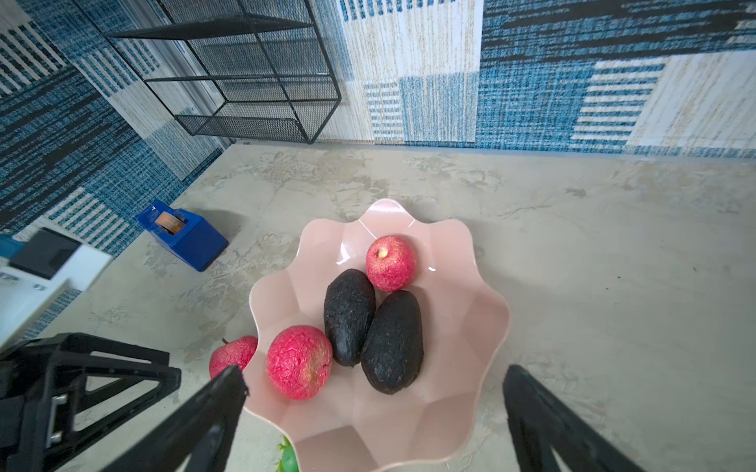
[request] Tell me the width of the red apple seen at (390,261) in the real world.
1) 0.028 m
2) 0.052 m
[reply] 2)
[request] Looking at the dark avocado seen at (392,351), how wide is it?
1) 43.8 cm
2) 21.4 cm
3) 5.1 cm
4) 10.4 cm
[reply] 3)
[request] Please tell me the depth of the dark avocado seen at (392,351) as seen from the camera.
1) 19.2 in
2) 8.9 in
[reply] 2)
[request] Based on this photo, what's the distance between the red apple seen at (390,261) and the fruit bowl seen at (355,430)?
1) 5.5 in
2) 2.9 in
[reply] 1)
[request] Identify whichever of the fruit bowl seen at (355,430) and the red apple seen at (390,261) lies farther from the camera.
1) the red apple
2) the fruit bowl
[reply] 1)
